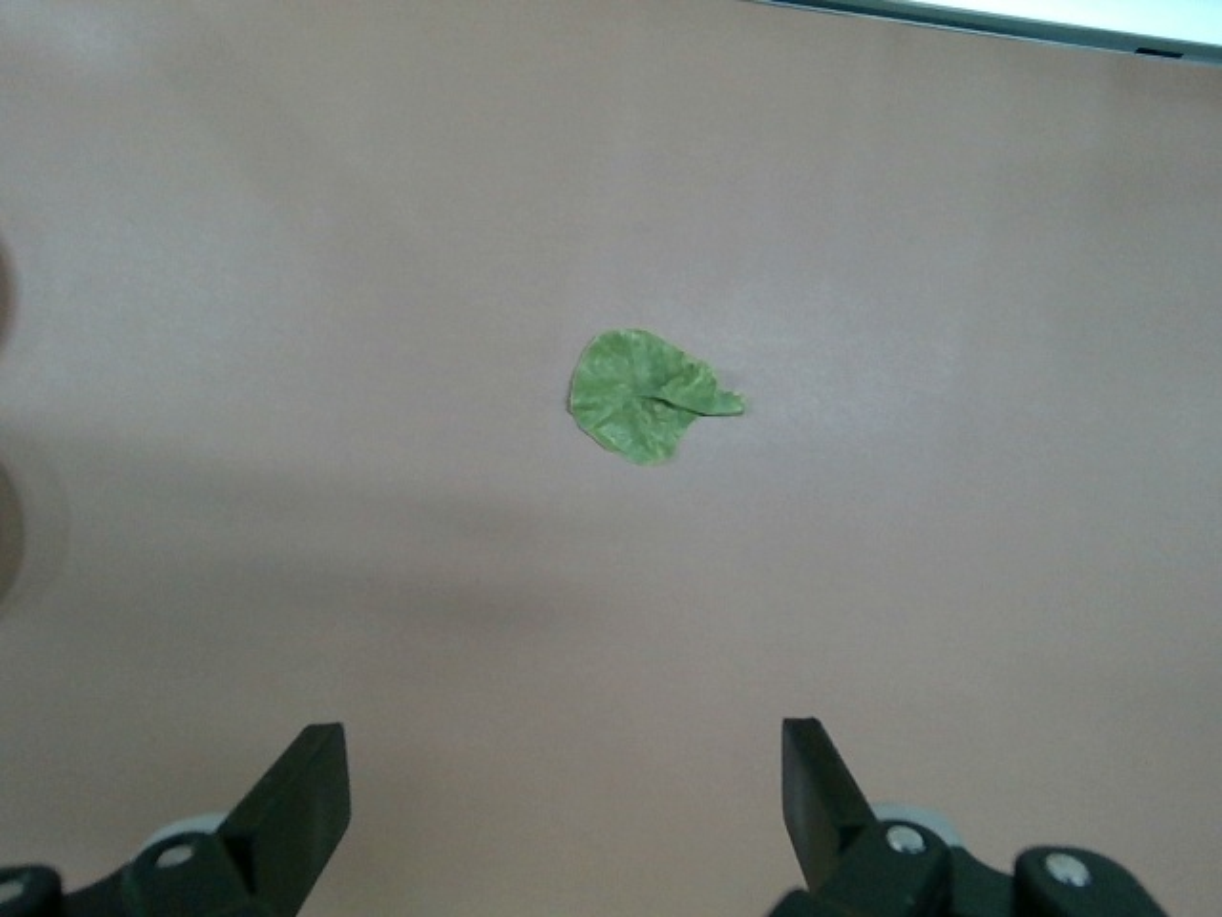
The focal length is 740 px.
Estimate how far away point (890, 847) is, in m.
0.102
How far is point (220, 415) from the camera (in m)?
0.629
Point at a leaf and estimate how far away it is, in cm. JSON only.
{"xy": [638, 392], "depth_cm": 62.5}
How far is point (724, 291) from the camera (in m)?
0.618
